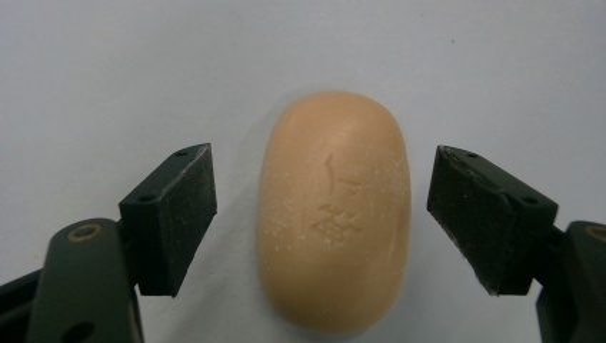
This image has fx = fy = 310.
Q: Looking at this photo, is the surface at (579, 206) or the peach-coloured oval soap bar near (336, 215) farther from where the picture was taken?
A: The surface at (579, 206).
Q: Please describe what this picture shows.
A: A peach-coloured, rounded oblong object resembling a bar of soap lies on a plain pale surface between two dark gripper jaws.
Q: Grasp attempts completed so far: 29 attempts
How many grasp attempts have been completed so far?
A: 29 attempts
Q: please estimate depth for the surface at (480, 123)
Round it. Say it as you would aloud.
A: Fifteen centimetres.
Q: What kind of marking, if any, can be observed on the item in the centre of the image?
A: Its upper face bears impressed marks that resemble written characters.
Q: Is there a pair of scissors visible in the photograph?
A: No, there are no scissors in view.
